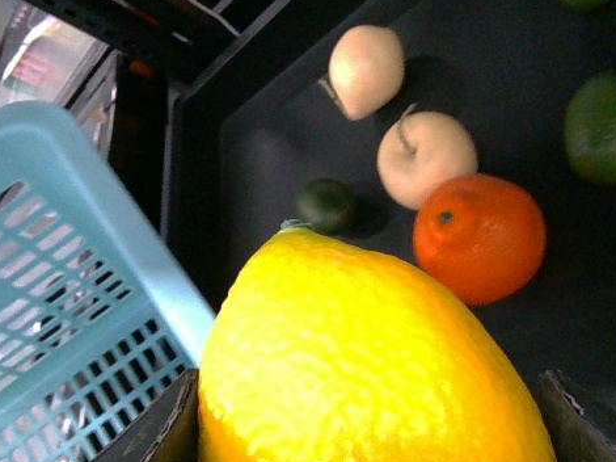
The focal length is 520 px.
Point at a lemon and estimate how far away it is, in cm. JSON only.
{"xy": [380, 411], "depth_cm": 7.3}
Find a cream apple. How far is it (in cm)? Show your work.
Pixel: (426, 160)
Edge pixels: (381, 180), (464, 127)
Size in pixels = √((464 - 381)² + (180 - 127)²) = 98 px
True size ≈ 8.1 cm
Distance = focal length × true size / size in pixels = 520 × 8.1 / 98 = 43.0 cm
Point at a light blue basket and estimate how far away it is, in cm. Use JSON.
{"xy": [28, 293], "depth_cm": 32.8}
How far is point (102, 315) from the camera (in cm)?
39.2
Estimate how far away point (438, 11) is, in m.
0.54
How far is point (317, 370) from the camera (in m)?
0.08
